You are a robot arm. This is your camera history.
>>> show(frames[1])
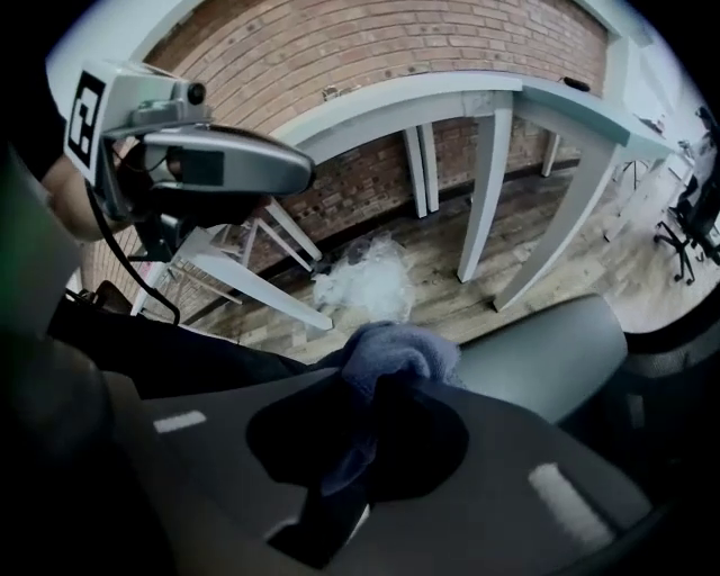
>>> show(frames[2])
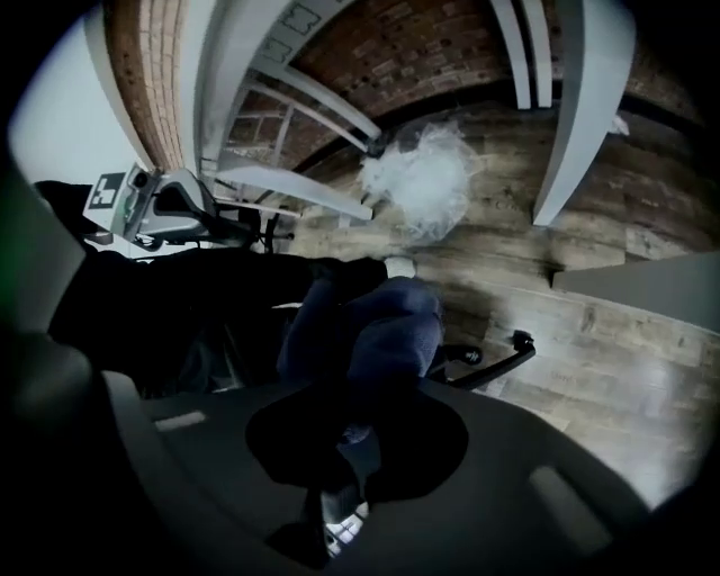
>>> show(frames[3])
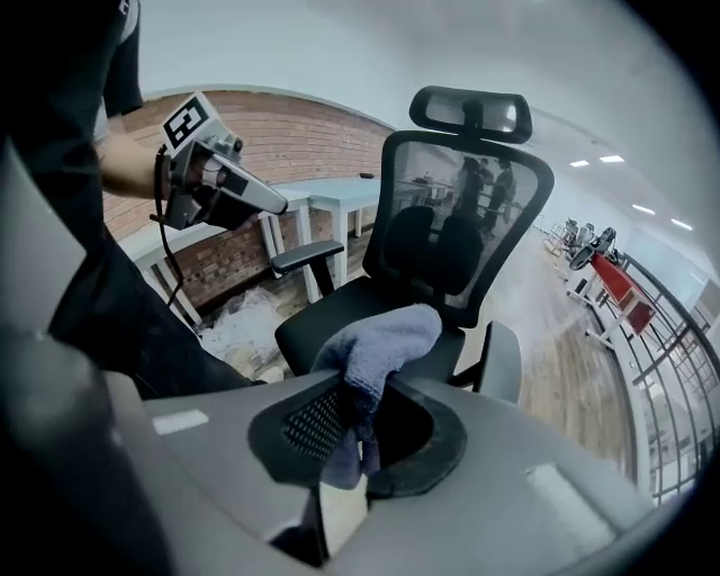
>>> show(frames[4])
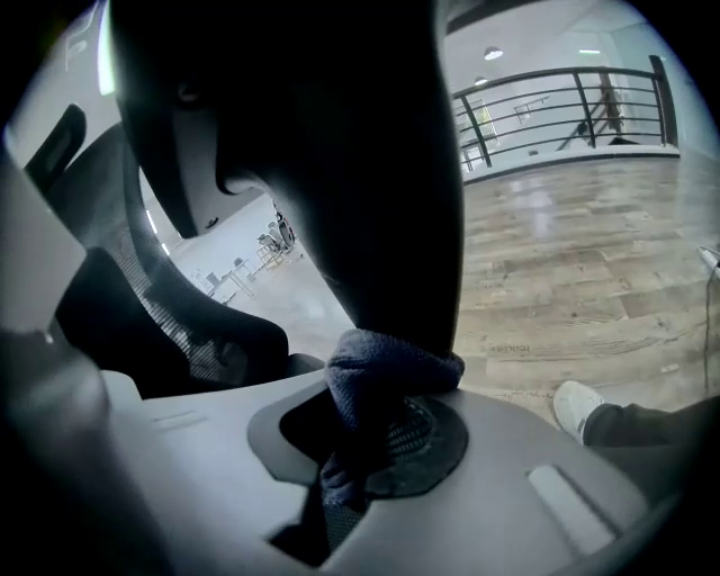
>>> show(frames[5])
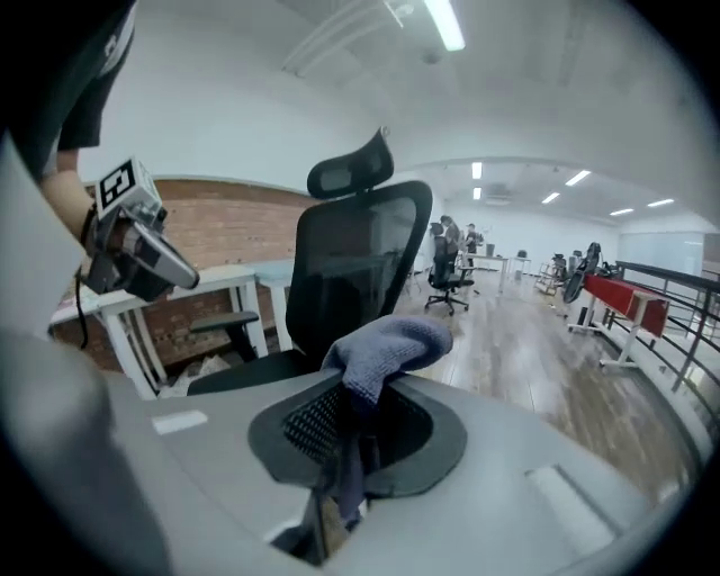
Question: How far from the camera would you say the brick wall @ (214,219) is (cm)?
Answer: Looks like 100.6 cm.

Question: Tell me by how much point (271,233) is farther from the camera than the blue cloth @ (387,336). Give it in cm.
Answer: Approximately 133.0 cm.

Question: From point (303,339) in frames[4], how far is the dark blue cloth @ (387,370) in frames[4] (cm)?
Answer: Roughly 118.2 cm.

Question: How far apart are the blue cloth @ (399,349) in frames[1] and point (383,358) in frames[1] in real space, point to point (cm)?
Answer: The distance is about 1.1 cm.

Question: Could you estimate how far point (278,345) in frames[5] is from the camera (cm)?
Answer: 143.0 cm, roughly.

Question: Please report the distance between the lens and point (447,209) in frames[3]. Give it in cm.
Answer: It's 44.3 cm away.

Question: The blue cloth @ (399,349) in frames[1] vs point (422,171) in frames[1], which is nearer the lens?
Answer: The blue cloth @ (399,349) in frames[1], I think.

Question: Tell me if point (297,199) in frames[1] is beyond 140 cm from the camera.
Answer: Nope.

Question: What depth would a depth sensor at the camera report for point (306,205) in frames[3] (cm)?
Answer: Roughly 78.8 cm.

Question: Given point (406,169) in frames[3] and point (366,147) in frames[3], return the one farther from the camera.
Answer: point (366,147) in frames[3]

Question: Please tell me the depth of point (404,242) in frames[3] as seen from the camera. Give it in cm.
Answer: Approximately 55.3 cm.

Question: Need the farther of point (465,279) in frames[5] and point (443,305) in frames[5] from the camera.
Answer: Point (443,305) in frames[5], I'd say.

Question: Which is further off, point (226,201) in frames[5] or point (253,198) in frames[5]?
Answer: My answer is point (253,198) in frames[5].

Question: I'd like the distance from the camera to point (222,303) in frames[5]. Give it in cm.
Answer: It's roughly 117.0 cm from the lens.

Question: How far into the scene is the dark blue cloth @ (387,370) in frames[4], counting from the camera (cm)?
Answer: Estimated at 7.9 cm.

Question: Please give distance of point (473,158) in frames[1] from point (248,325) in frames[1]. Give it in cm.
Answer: My estimate is 189.4 cm.

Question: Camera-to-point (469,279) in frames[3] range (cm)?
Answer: 45.4 cm from the camera.

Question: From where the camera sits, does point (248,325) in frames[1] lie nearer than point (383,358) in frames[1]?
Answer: Nope.

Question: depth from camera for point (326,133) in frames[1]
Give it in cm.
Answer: It's roughly 20.0 cm from the lens.

